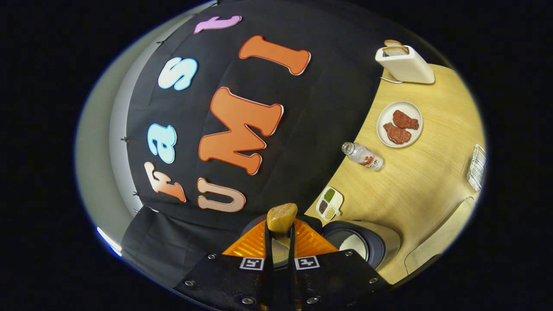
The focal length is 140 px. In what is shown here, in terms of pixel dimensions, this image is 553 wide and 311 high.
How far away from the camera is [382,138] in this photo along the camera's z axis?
416mm

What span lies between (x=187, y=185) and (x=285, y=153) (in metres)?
0.602

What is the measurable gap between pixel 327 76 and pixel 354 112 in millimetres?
236

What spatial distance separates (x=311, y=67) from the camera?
458 mm

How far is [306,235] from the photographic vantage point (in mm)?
98

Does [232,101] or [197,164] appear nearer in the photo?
[232,101]

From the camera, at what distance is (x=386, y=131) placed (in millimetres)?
408

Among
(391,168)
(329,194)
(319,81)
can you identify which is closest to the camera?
(391,168)

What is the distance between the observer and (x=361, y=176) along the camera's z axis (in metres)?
0.510

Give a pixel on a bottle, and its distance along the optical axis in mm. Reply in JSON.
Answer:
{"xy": [363, 157], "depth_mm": 372}

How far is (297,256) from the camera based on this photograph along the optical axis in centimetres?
7.0

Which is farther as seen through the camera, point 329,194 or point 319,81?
point 329,194

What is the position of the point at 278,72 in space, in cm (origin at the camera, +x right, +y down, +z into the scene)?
(0.1, -39.5, 46.4)

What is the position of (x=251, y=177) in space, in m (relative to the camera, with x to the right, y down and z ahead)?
(-0.135, 0.111, 0.681)

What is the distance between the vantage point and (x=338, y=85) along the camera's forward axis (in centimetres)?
50.2

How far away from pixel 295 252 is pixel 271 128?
1.786ft

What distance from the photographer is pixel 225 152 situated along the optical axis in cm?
59.7

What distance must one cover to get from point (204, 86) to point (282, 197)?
2.511 ft

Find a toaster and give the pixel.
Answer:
(404, 64)
